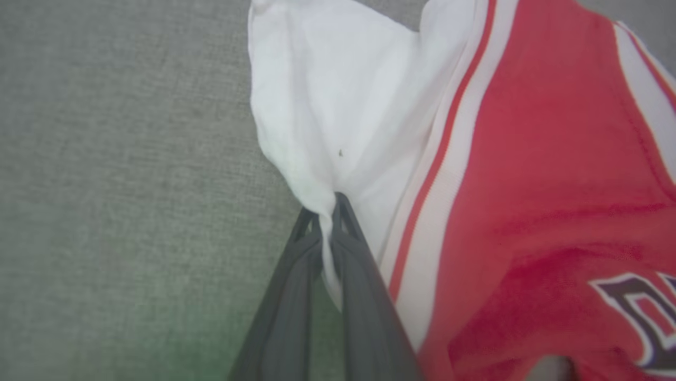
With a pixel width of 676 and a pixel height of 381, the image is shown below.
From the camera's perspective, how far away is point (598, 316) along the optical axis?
0.315ft

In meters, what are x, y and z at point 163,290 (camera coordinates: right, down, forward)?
(-0.061, 0.039, 0.090)

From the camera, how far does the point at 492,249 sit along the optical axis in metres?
0.10

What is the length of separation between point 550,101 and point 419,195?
0.08 m

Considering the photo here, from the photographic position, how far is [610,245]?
4.09 inches

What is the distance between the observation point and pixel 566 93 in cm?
12.2

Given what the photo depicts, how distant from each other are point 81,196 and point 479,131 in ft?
0.53

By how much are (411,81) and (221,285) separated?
111 millimetres

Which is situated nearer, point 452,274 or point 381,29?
point 452,274

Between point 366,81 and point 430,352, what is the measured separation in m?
0.11

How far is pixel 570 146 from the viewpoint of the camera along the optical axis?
0.12m

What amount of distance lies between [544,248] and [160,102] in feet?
0.55

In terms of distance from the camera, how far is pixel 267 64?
10.6cm

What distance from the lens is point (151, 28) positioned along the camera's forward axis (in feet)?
0.36

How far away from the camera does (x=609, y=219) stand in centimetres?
10.7

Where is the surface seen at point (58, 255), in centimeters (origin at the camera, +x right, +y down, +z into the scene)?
(-10.1, 2.7, 8.8)

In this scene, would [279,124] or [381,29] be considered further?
[381,29]

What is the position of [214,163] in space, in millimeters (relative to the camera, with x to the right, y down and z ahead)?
(-47, -7, 98)

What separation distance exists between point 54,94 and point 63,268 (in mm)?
70

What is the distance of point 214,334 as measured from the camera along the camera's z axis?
89 mm
